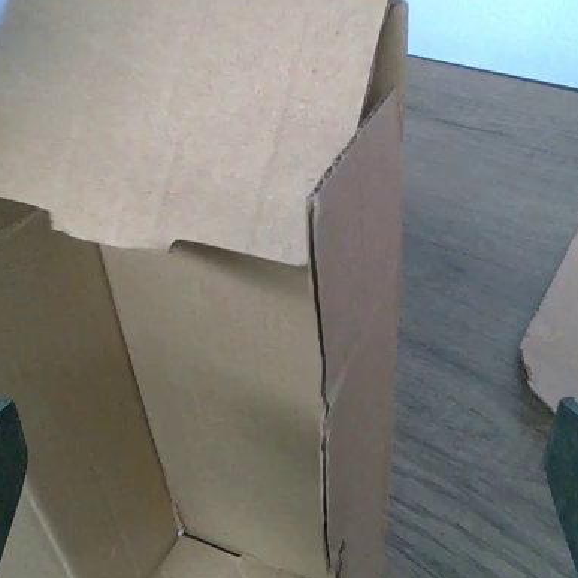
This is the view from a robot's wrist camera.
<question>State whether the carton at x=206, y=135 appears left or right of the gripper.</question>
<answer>I'd say left.</answer>
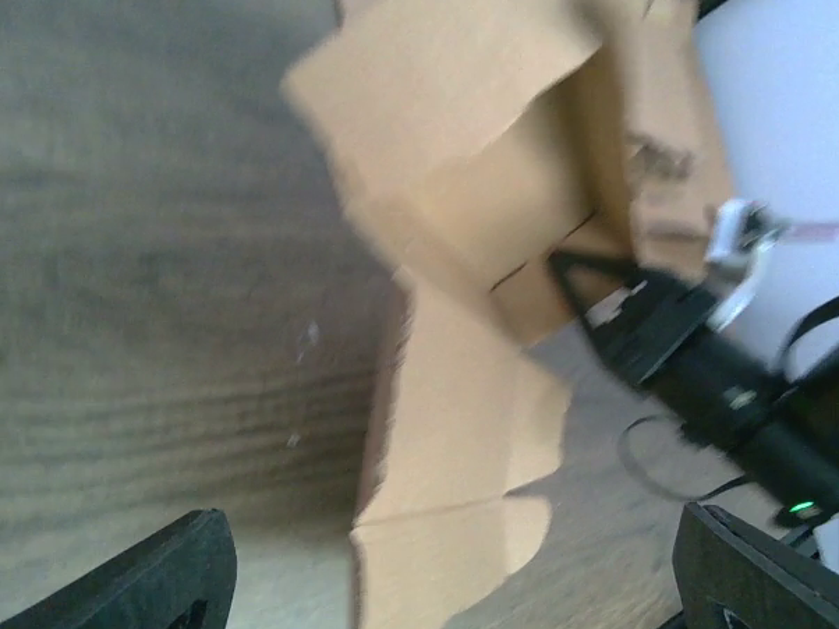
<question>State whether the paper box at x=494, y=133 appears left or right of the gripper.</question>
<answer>I'd say right.</answer>
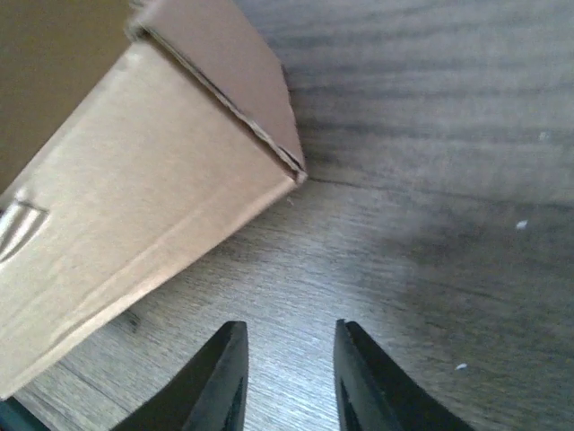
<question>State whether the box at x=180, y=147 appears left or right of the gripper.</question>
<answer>I'd say left.</answer>
